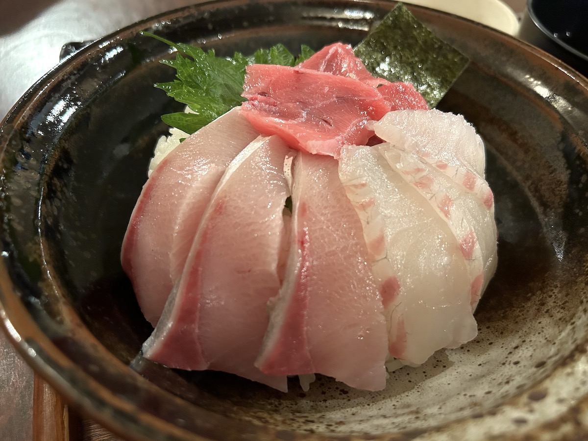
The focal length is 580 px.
Let me know the depth of the shiso leaf @ x=212, y=80. Report lengths in cm. Reply in plain English. -> The shiso leaf @ x=212, y=80 lies at roughly 18.6 cm from the camera.
